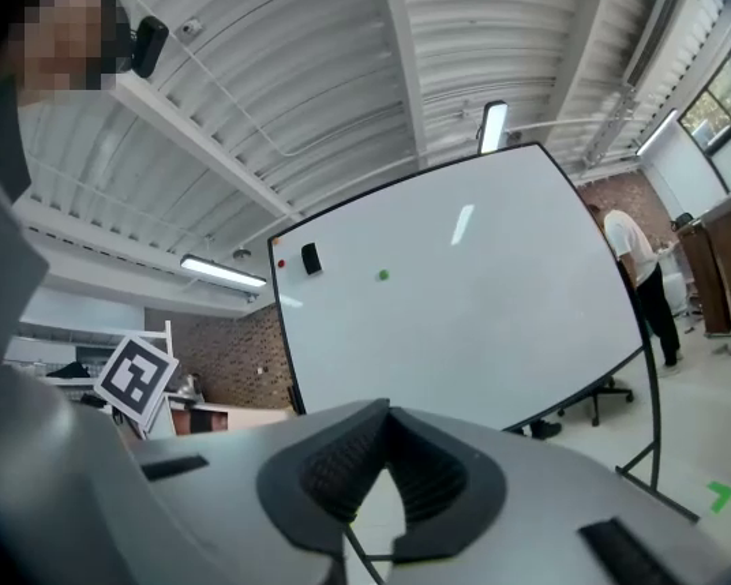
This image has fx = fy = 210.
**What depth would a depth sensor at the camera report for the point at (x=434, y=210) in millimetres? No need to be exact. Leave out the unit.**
645

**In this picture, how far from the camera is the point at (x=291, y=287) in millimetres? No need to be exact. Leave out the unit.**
739

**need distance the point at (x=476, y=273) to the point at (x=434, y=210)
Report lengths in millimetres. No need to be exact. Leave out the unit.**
256

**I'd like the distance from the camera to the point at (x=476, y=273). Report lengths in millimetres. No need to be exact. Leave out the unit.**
564

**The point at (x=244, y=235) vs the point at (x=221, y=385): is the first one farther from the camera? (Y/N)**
N

